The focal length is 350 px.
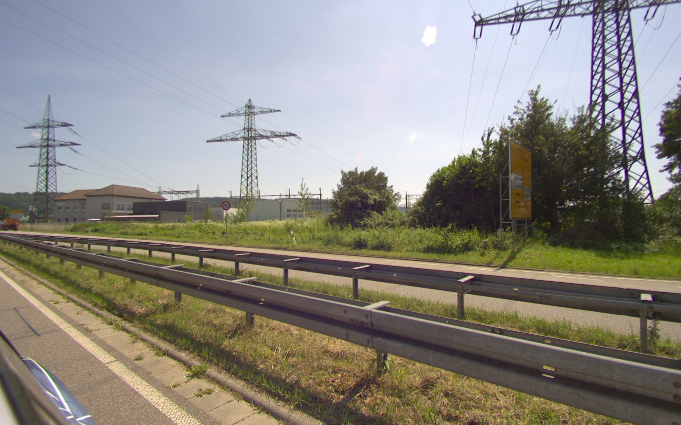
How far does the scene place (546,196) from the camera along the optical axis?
2308cm

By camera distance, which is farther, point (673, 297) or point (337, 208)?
point (337, 208)

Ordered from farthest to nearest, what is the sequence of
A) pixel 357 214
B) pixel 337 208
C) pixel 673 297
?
pixel 337 208
pixel 357 214
pixel 673 297

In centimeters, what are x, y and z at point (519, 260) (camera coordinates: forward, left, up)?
(1433, -745, -194)

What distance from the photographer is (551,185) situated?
2203cm

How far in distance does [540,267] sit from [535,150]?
994 cm

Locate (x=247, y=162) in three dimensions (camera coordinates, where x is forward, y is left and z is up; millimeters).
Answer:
(64623, 16121, 8760)

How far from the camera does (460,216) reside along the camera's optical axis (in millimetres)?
24435

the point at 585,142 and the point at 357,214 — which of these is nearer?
the point at 585,142

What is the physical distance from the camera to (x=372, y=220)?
2852 cm

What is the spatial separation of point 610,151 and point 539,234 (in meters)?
5.38

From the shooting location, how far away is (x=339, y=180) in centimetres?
3557

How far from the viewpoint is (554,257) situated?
14384 mm

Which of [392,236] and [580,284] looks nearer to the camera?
[580,284]

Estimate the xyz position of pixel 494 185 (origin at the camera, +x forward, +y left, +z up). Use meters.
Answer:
(22.83, -10.32, 1.64)

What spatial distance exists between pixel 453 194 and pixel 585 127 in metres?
8.59

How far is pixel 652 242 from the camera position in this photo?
685 inches

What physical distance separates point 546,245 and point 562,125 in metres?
8.27

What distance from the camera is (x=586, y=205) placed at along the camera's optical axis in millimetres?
21267

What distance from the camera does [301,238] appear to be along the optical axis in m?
25.6

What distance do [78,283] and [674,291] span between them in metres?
13.7

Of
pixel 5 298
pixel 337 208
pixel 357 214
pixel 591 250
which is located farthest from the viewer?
pixel 337 208

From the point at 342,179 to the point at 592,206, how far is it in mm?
20925
